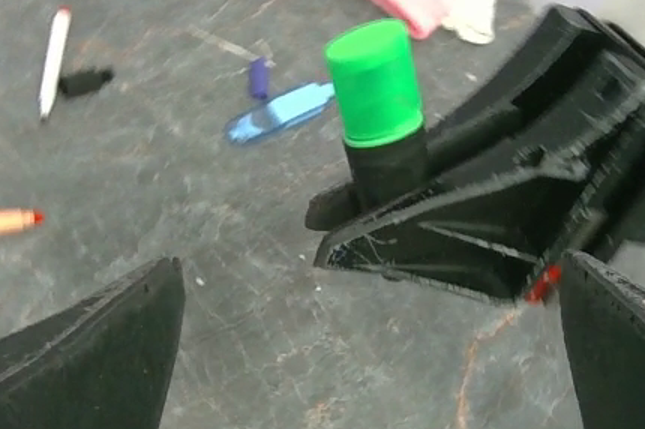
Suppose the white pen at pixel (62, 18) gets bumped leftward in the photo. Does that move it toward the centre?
No
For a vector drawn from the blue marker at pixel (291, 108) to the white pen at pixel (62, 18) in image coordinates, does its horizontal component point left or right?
Left
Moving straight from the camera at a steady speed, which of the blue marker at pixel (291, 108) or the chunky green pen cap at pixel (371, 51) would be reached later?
The blue marker
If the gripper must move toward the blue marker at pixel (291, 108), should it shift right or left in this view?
Left
